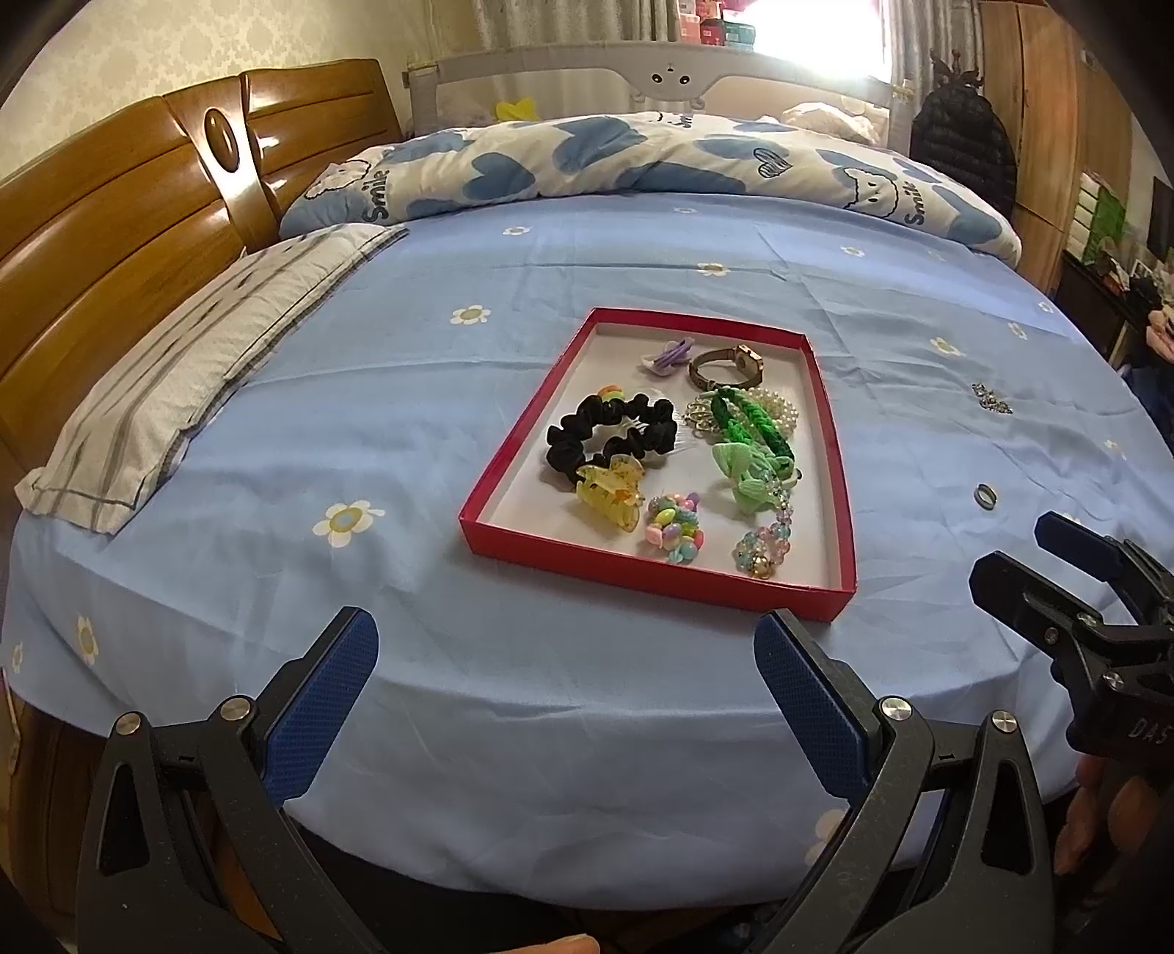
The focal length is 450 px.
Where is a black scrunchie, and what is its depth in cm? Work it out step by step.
Position in the image: (593, 412)
Opposite edges: (548, 451), (672, 409)
Size in pixels = sqrt((672 - 548)**2 + (451 - 409)**2) = 131 px
Actual size ~ 8.7 cm
Depth = focal length * actual size / size in pixels = 450 * 8.7 / 131 = 29.9 cm
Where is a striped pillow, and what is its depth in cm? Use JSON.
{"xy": [193, 339], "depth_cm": 42.9}
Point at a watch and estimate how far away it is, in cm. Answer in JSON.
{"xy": [748, 362], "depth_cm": 35.6}
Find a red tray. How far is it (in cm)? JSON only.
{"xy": [519, 514], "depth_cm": 27.3}
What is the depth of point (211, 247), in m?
0.656
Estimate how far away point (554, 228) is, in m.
0.677
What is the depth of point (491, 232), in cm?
69.5
